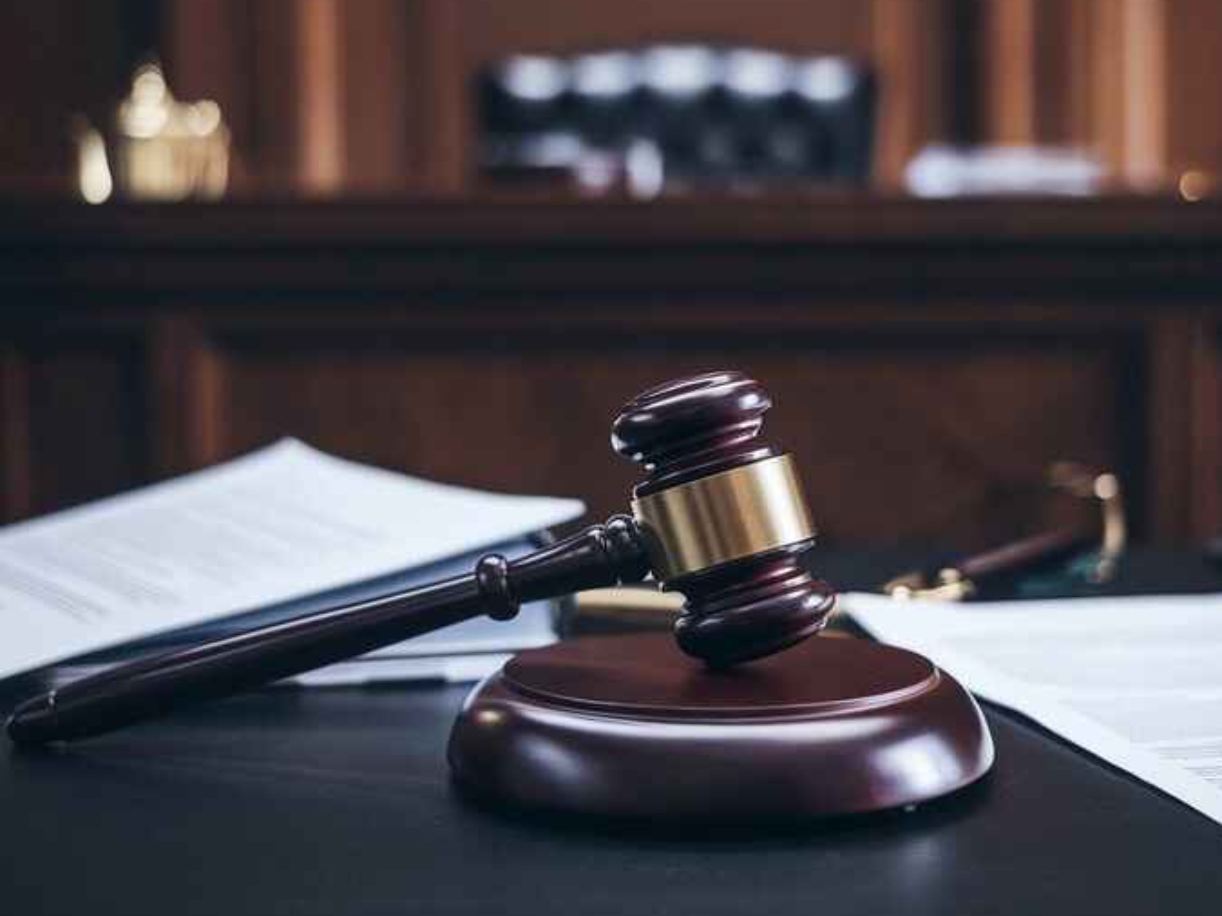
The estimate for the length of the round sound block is 0.156 m.
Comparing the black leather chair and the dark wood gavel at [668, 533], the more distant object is the black leather chair.
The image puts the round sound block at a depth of 0.698 m.
